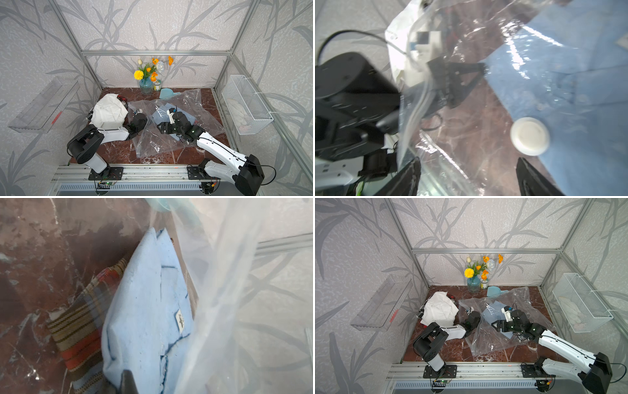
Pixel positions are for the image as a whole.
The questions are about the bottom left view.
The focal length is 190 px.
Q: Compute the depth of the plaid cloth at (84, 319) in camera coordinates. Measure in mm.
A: About 164 mm.
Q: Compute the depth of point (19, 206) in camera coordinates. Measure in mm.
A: About 120 mm.
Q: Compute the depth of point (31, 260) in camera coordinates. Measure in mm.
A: About 128 mm.
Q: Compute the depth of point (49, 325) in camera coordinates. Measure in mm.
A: About 141 mm.
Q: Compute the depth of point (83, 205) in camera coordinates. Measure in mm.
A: About 177 mm.
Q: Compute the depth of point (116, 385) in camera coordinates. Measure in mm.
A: About 89 mm.
